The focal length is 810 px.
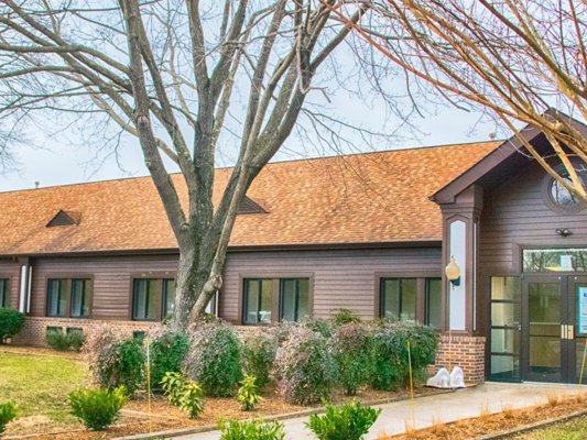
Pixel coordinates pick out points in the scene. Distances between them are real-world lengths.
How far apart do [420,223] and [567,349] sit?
16.5 ft

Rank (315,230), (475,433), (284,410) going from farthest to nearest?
(315,230) > (284,410) > (475,433)

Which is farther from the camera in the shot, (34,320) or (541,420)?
(34,320)

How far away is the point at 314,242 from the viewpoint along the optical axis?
70.4 feet

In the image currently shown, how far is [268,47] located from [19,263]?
1664 cm

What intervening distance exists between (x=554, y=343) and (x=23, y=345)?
59.7 ft

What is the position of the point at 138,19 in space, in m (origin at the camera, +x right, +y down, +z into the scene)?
(-2.89, -3.74, 15.13)

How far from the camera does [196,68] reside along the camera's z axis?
16103mm

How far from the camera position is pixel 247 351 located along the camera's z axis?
14138 millimetres

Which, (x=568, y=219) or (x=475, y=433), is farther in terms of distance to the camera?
(x=568, y=219)

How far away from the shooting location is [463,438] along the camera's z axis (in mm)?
9749

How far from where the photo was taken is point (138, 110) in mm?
15115

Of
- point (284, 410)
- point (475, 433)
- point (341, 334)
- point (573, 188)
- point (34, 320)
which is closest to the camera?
point (573, 188)

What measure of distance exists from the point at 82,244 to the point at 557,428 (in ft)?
64.2

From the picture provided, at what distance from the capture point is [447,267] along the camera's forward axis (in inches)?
685

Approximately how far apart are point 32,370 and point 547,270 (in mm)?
11471

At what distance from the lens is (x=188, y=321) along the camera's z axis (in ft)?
50.7

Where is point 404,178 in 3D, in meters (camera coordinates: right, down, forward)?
(3.19, -1.18, 23.31)

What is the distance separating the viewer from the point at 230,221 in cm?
1593

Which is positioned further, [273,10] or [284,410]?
[273,10]

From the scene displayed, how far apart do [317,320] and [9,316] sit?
15.0 m

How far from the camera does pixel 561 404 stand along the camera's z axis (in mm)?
13288

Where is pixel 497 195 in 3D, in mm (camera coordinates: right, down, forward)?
(4551, -554, 18172)
